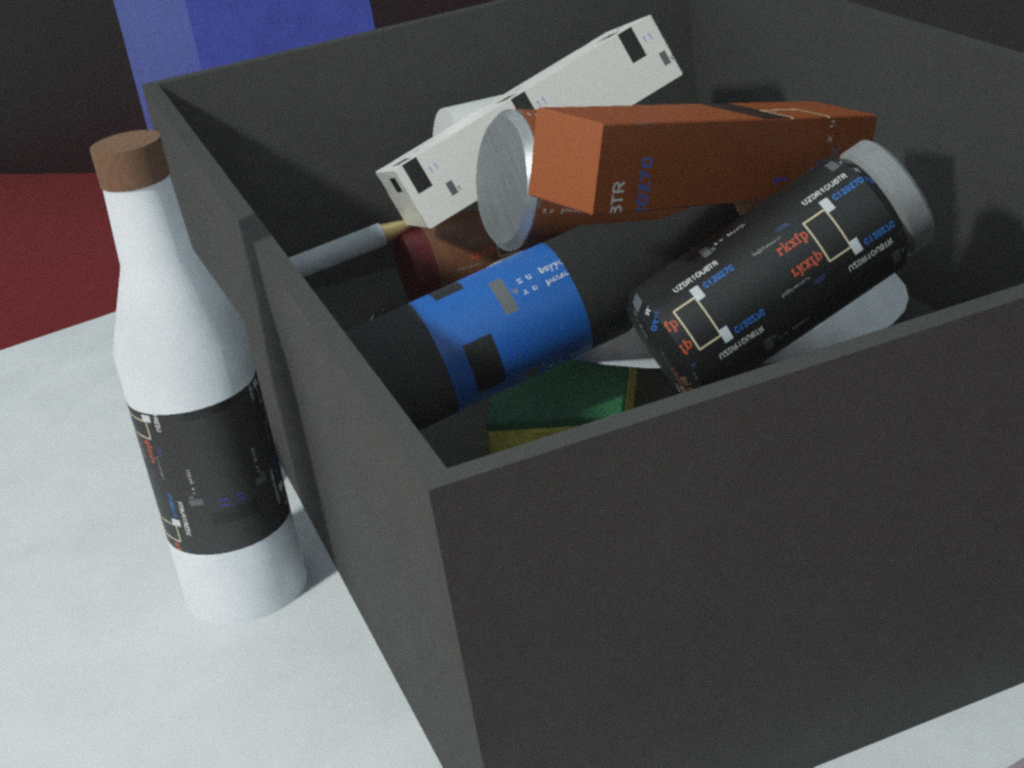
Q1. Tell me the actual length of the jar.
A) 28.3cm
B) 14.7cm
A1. B

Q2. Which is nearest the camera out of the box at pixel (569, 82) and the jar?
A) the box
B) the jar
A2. B

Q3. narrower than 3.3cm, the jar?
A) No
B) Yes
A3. A

